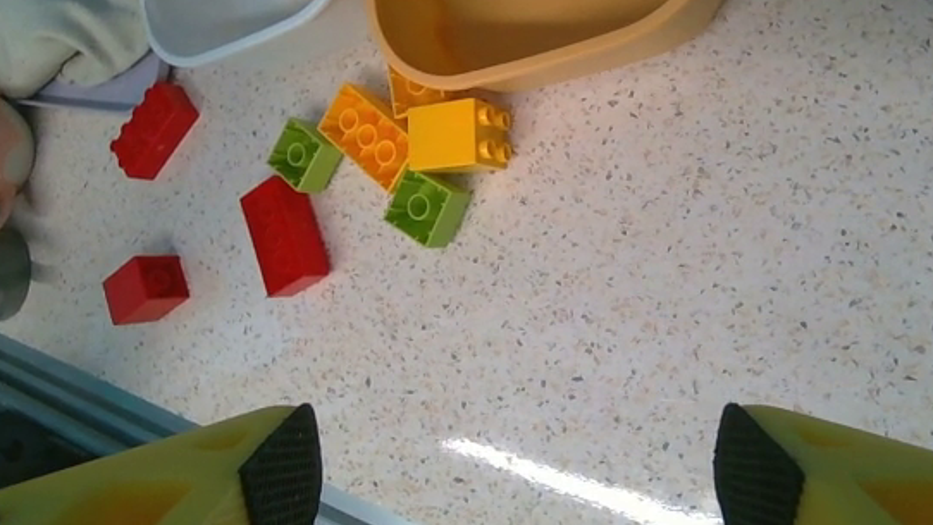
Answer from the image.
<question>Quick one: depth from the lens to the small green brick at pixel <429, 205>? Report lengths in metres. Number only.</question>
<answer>0.336</answer>
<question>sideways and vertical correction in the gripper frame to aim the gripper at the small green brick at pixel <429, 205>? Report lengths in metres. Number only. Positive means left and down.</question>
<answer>[0.041, 0.085]</answer>
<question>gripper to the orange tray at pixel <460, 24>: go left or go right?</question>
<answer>left</answer>
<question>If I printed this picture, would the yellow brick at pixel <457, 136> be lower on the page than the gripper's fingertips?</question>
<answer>no</answer>
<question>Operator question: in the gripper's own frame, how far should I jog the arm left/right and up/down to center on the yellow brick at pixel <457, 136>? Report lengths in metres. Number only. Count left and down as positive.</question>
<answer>[0.026, 0.048]</answer>
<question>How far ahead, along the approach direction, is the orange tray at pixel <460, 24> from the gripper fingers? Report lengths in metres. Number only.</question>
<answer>0.283</answer>
